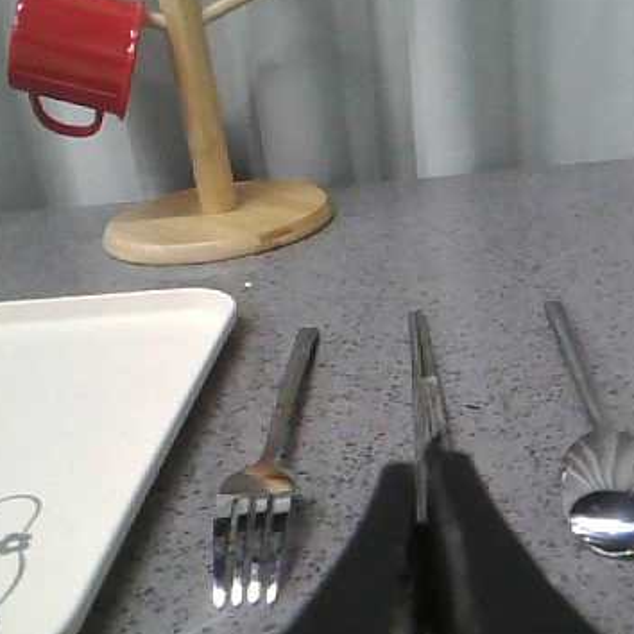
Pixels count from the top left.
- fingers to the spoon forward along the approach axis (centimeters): 12.9
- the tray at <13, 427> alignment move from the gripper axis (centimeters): left: 16.5 and down: 11.0
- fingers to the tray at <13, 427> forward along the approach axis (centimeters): 21.6
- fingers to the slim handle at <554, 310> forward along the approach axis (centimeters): 28.4
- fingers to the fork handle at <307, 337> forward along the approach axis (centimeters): 27.8
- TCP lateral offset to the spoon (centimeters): right: 5.9
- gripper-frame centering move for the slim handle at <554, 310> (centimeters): right: 6.2 and down: 8.6
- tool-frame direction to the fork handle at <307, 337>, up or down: down
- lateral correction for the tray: left
